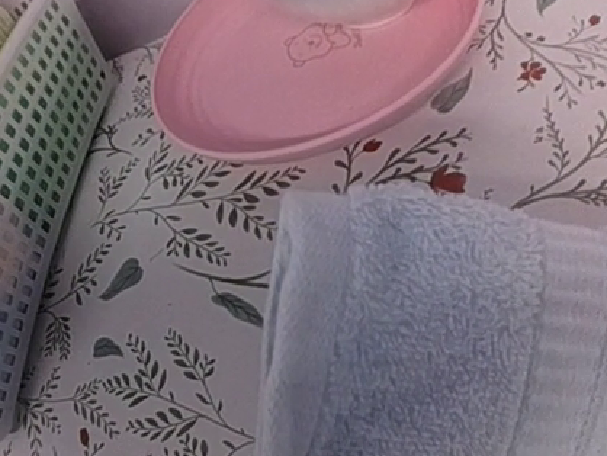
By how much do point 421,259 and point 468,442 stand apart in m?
0.05

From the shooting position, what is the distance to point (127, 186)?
0.954 ft

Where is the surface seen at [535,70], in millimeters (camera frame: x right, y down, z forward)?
(111, -76, 213)

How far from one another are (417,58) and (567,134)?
0.278ft

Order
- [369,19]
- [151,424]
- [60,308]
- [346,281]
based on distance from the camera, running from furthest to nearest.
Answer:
[60,308] → [369,19] → [151,424] → [346,281]

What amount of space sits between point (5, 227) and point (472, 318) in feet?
0.77

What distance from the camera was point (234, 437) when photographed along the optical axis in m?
0.19

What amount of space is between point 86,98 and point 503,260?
0.952 feet

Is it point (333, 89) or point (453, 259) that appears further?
point (333, 89)

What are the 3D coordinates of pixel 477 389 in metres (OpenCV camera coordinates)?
(0.046, 0.042, 0.120)

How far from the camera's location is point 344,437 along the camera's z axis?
0.11m

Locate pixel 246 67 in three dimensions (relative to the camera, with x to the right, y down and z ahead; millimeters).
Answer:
(-34, -97, 288)

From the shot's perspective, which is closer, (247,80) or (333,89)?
(333,89)

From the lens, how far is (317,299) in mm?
113

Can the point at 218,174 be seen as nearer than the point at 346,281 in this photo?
No

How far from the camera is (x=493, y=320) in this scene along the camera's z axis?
0.405 ft

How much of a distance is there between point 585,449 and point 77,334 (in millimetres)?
248

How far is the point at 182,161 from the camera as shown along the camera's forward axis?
0.917 ft

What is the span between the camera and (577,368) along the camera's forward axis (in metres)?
0.13

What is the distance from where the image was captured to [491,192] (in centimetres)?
19.5

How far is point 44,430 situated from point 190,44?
0.833 feet

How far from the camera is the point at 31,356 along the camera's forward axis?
26.0 cm

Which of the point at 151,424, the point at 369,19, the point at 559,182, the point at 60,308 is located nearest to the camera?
the point at 559,182
